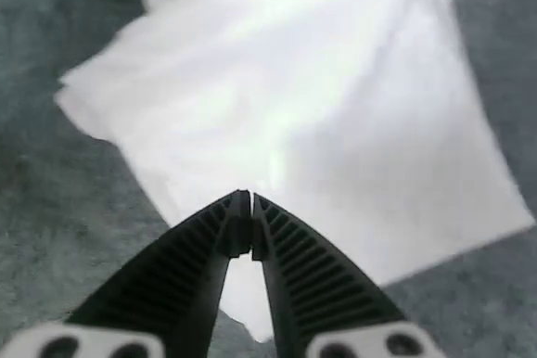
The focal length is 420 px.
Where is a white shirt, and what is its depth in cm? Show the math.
Location: (298, 98)
Opposite edges: (127, 162), (464, 49)
Size in the image = sqrt((464 - 127)^2 + (162 - 49)^2) = 355 px
Physical size ≈ 16.0 cm
Distance = focal length * physical size / size in the image = 420 * 16.0 / 355 = 18.9 cm
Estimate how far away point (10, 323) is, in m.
0.223
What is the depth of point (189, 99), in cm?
18.7
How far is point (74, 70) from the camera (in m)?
0.180
